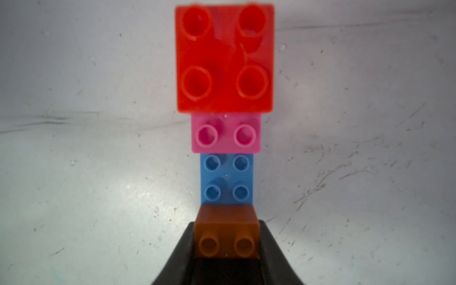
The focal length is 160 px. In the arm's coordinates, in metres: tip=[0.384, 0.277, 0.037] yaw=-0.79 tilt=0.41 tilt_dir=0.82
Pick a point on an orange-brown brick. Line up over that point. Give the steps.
Orange-brown brick: at (226, 237)
Going straight down, the gripper lands at: (226, 230)
Offset right in the image ≈ 0.000 m
Offset up in the image ≈ 0.007 m, ignoring height (the point only appears below the landing spot because of the viewpoint)
Image right, in the arm's axes = (cos(yaw), sin(yaw)) = (cos(-0.79), sin(-0.79)) = (0.704, -0.710)
Image up, in the arm's axes = (-sin(yaw), cos(yaw)) = (0.710, 0.704)
Move = offset right · image right + offset up · image up = 0.000 · (0.704, -0.710) + 0.007 · (0.710, 0.704) = (0.005, 0.005) m
New position = tip + move = (0.384, 0.277) + (0.005, 0.005) = (0.389, 0.282) m
Distance to move = √(0.005² + 0.005²) = 0.007 m
Lined up before the move (within 0.02 m)? 0.007 < 0.02, so yes
